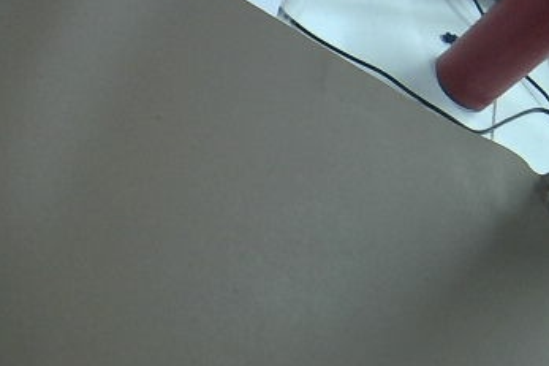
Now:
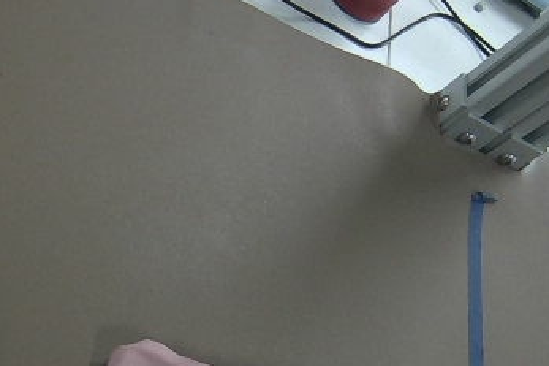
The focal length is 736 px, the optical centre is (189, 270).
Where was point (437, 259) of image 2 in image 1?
[543, 327]
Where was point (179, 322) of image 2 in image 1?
[302, 351]
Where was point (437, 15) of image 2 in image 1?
[539, 109]
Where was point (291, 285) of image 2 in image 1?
[405, 333]
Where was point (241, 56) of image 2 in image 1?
[367, 122]
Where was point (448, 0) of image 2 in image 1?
out of view
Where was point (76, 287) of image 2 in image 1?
[214, 307]
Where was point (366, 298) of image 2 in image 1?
[474, 354]
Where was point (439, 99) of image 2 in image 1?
out of view
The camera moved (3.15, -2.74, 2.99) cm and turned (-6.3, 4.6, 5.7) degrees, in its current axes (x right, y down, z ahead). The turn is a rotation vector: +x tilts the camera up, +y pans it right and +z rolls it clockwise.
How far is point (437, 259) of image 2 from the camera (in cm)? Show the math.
Match in image 1: (543, 327)
Lens distortion: small
Corrected for the turn = (543, 327) rotated by (6.3, -4.6, -5.7) degrees = (473, 214)
Shift in y = 214 - 259 = -45 px
Pixels from centre = 214 - 270 = -56 px
Depth = (focal length × move down - pixels from centre × move ahead) / shift = (736 × (-2.74) - (-56) × 2.99) / (-45) = (-2016.64 - (-167.44)) / (-45) = -1849.2 / (-45) = 41.1 cm
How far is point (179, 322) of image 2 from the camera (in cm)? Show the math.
Match in image 1: (302, 351)
Lens distortion: small
Corrected for the turn = (302, 351) rotated by (6.3, -4.6, -5.7) degrees = (245, 261)
Shift in x = 245 - 179 = 66 px
Pixels from centre = 245 - 189 = 56 px
Depth = (focal length × move right - pixels from centre × move ahead) / shift = (736 × 3.15 - 56 × 2.99) / 66 = (2318.4 - 167.44) / 66 = 2150.96 / 66 = 32.6 cm
